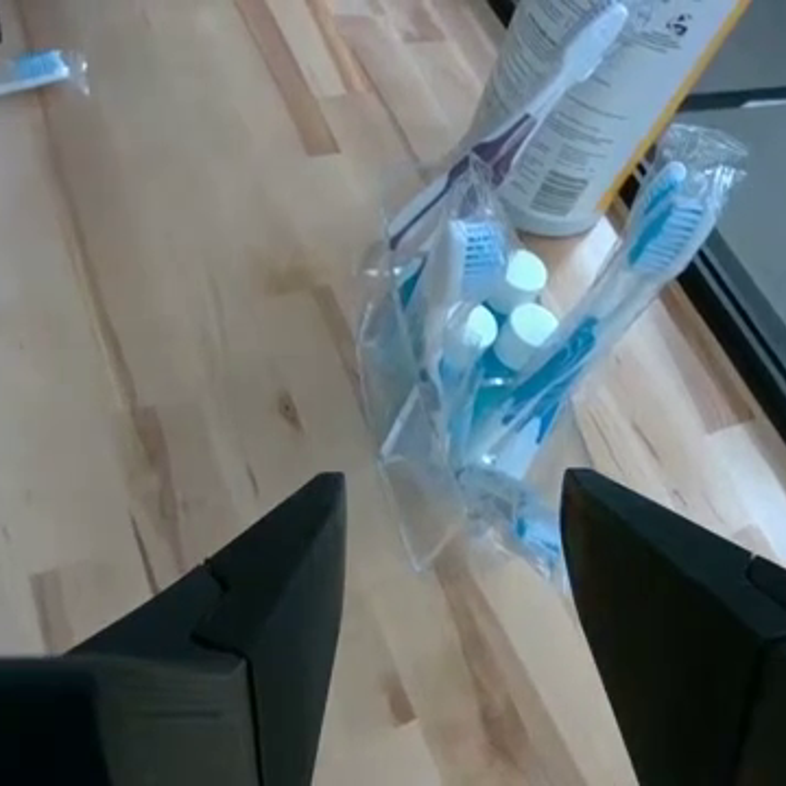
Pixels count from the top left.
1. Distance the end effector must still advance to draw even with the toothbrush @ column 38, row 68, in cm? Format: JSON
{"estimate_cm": 36.7}
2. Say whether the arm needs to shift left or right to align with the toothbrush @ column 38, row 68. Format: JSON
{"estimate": "left"}
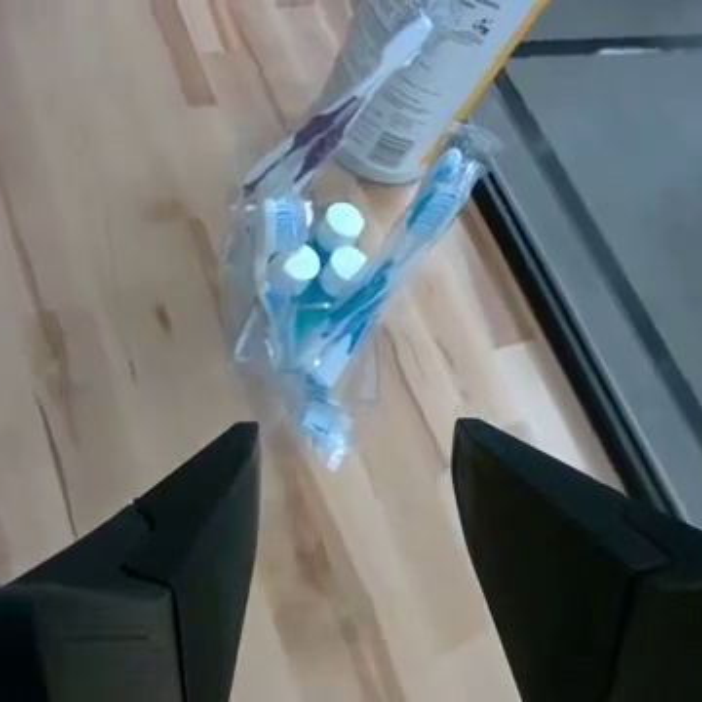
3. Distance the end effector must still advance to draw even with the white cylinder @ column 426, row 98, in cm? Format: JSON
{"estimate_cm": 35.5}
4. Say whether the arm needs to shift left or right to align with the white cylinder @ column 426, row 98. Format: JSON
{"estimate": "right"}
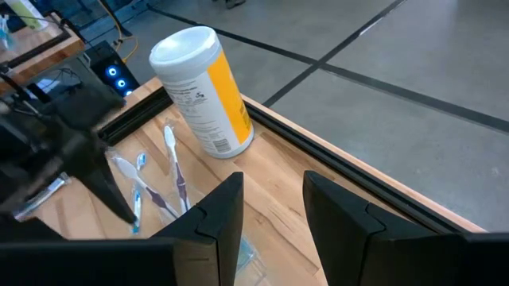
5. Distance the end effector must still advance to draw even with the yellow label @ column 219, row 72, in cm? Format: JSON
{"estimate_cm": 29.3}
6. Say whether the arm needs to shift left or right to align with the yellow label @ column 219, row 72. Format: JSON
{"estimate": "left"}
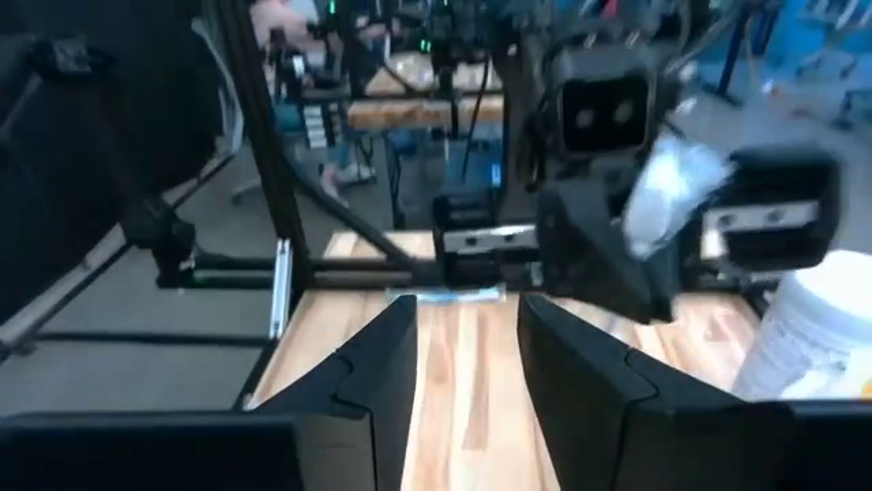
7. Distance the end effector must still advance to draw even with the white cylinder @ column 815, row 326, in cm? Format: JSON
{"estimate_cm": 25.1}
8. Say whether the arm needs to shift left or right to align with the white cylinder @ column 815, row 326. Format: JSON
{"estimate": "right"}
